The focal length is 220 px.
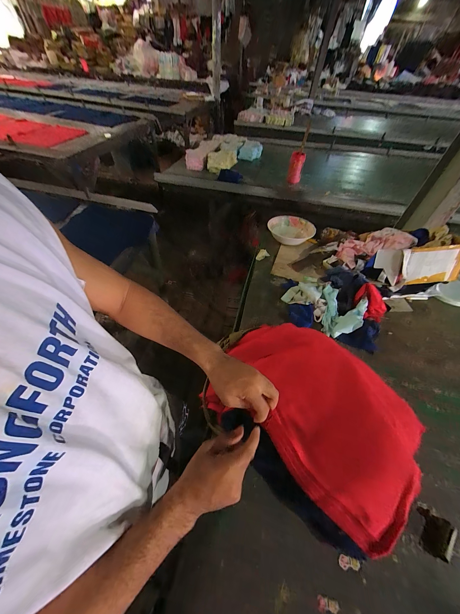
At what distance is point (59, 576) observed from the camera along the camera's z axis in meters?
0.218

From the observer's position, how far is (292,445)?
0.379 m

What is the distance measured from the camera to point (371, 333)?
62.3cm

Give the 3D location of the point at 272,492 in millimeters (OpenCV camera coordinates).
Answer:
(79, 346, 406)

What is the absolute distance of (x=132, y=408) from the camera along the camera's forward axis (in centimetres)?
34.0

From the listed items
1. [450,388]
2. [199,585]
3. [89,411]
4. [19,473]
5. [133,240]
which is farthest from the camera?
[133,240]

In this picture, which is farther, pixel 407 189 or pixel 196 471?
pixel 407 189

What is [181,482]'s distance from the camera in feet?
1.095

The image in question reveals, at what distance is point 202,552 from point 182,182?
5.637ft

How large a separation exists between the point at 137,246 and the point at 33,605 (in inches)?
44.74

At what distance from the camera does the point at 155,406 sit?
0.389 metres

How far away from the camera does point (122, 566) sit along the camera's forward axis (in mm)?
269

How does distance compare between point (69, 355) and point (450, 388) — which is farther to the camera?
point (450, 388)

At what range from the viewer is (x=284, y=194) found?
4.706 ft

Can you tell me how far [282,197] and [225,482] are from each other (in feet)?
4.975

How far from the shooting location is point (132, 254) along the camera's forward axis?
117.5 centimetres

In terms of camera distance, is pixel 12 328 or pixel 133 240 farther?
pixel 133 240

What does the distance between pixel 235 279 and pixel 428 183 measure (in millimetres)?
1455

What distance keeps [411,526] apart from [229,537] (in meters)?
0.326

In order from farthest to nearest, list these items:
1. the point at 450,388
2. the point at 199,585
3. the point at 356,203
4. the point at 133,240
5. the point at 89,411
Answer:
1. the point at 356,203
2. the point at 133,240
3. the point at 450,388
4. the point at 199,585
5. the point at 89,411

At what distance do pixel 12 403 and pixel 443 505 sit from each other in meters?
0.690

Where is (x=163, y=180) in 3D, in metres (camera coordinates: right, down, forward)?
(-0.464, -0.887, 1.525)

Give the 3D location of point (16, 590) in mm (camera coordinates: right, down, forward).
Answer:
(-177, 236, 181)
